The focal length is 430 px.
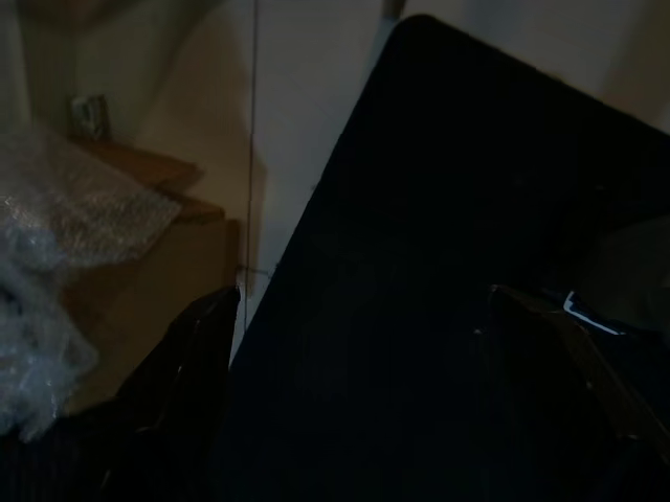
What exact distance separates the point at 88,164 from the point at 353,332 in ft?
1.421

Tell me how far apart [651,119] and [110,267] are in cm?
65.2

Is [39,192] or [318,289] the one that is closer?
[39,192]

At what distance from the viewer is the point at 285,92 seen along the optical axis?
62.3cm

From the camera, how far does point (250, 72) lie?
0.634 m

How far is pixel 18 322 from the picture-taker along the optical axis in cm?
43.9

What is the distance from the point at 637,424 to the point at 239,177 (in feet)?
2.199

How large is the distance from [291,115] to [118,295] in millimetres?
341

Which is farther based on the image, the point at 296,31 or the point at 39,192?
the point at 296,31

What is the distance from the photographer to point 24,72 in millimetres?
655

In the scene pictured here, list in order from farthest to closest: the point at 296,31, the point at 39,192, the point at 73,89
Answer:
the point at 73,89, the point at 296,31, the point at 39,192

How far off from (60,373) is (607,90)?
0.729m

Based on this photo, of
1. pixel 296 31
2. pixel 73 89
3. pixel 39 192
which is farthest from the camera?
pixel 73 89

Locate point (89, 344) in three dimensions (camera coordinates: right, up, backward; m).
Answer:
(-0.291, -0.110, -0.499)

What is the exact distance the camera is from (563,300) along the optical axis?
567mm

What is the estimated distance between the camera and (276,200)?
67.3cm

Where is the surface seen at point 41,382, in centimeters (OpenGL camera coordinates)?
(-33.6, -14.9, -48.2)

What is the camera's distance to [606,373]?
71 millimetres

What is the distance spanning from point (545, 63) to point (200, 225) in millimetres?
480

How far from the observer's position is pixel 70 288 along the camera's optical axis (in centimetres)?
45.2

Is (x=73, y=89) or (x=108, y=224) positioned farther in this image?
(x=73, y=89)

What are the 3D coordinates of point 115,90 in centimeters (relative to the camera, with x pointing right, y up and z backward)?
(-37.5, 27.5, -71.8)

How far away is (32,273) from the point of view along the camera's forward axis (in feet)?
1.357
